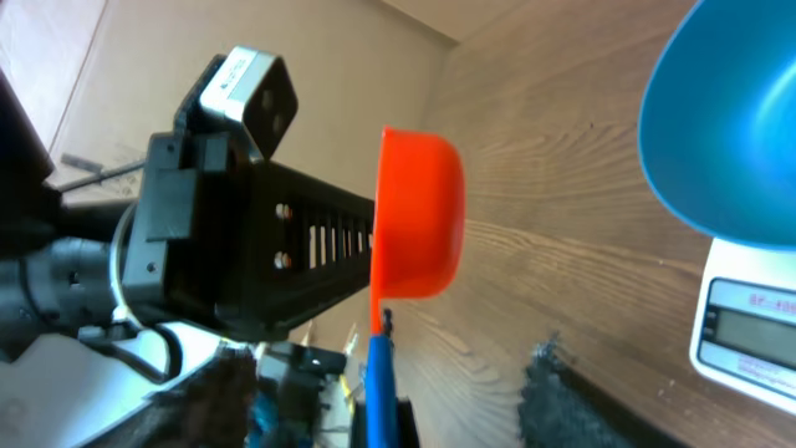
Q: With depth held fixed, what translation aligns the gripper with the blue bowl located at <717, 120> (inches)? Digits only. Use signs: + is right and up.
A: +7.6, +1.1
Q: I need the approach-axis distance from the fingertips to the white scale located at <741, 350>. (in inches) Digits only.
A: 4.4
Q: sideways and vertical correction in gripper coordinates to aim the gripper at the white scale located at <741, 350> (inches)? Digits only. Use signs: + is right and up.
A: +7.9, -3.7
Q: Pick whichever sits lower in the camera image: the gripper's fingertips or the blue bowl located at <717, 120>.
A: the gripper's fingertips
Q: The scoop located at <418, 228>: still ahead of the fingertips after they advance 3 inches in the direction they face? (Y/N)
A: N
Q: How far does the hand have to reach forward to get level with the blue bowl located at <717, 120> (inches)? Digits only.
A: 6.8
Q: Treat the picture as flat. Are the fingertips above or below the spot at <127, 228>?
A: below
